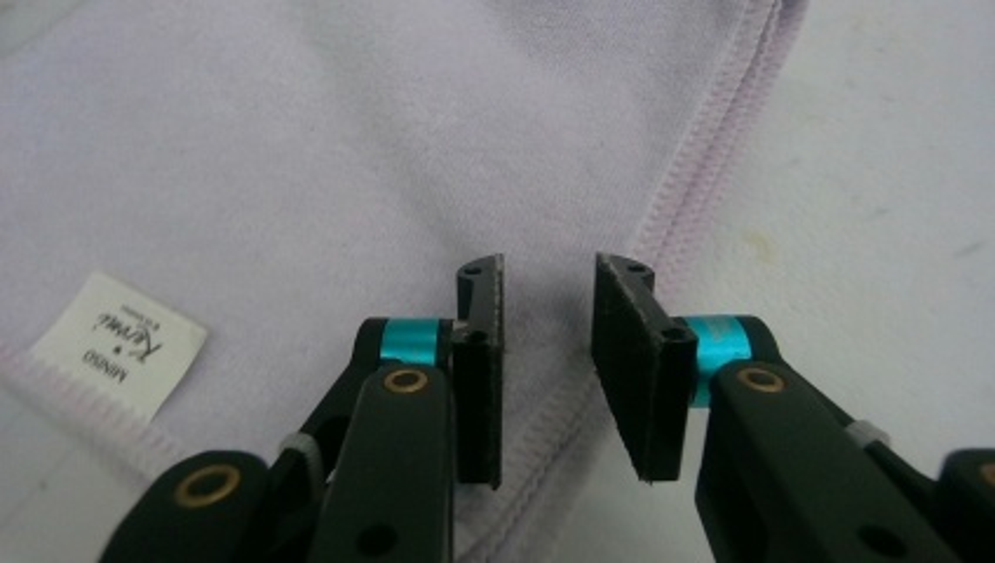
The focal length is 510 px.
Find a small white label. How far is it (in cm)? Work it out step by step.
Pixel: (116, 343)
Endpoints: (94, 385), (147, 299)
Apparent size = √((147 − 94)² + (385 − 299)²) = 101 px
Real size ≈ 2.7 cm
Depth = focal length × real size ÷ apparent size = 510 × 2.7 ÷ 101 = 13.6 cm
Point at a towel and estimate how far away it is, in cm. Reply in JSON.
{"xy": [292, 151], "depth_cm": 16.4}
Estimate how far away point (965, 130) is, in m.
0.156
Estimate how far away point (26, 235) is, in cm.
15.3
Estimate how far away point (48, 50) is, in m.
0.197
